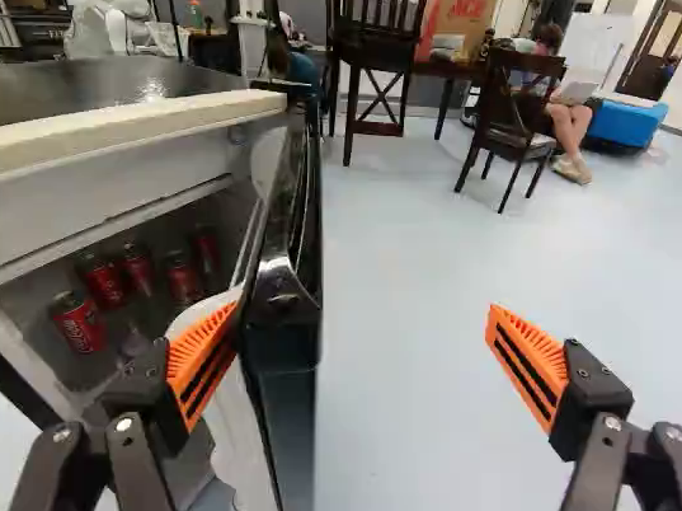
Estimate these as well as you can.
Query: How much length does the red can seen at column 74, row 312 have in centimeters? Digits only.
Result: 10.9
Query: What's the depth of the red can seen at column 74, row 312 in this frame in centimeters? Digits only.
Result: 46.1
